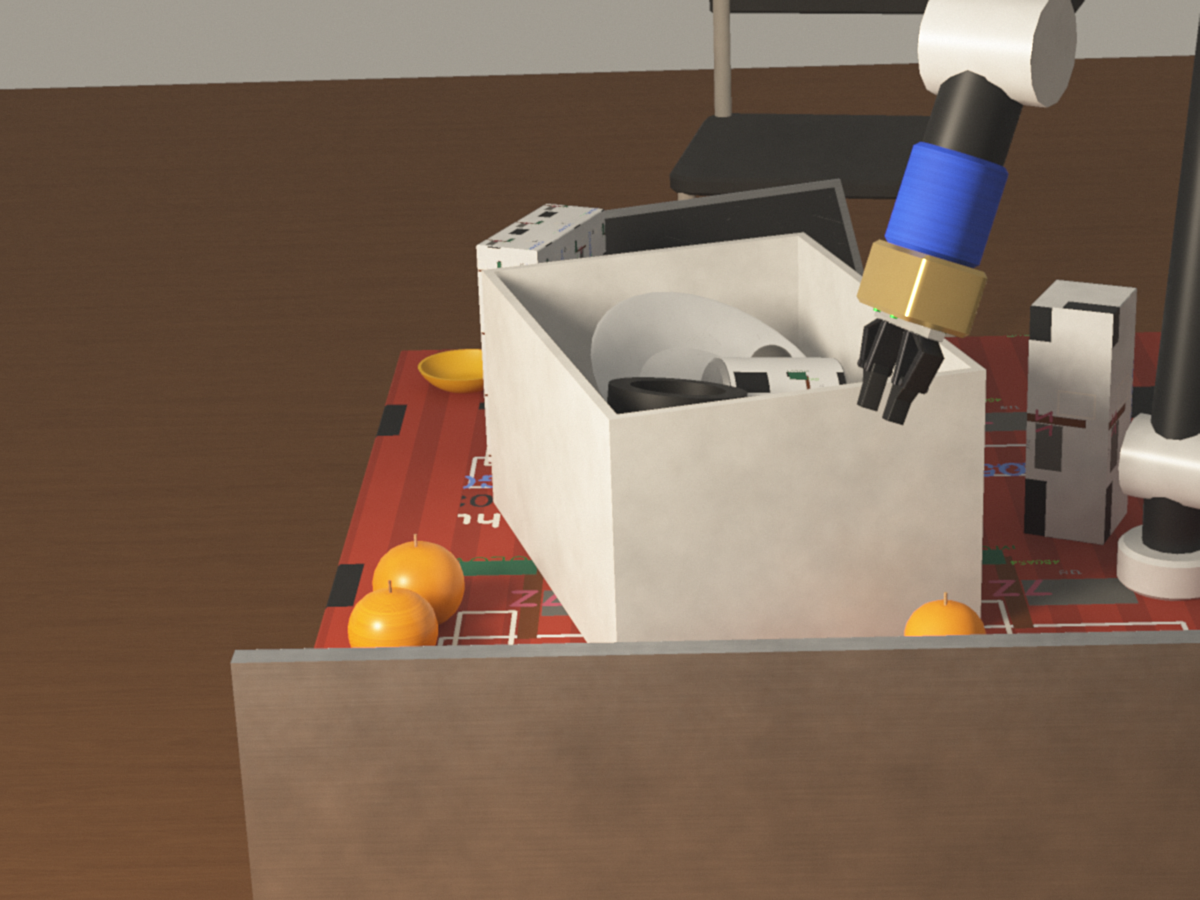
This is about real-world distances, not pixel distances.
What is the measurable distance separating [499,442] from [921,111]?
13.395 feet

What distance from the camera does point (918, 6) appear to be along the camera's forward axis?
13.603 ft

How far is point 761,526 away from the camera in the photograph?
1.933 meters

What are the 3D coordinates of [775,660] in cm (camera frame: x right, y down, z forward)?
(11.8, 14.2, 171.1)

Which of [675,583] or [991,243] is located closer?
[675,583]

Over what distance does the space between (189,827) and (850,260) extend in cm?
105.3

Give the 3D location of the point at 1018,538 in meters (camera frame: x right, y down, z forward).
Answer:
(0.360, 0.076, 2.189)

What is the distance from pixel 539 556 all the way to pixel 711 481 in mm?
287

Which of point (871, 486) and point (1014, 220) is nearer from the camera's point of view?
point (871, 486)

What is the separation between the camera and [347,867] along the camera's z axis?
69.94 inches

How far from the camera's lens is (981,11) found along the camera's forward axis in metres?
1.529

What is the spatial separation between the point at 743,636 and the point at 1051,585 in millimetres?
296

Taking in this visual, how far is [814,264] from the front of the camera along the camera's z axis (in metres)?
2.258

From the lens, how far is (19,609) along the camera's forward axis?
11.846 ft

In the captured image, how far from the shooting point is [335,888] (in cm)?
178.3

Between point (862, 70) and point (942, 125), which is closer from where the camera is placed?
point (942, 125)

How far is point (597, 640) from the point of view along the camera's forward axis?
199.1cm
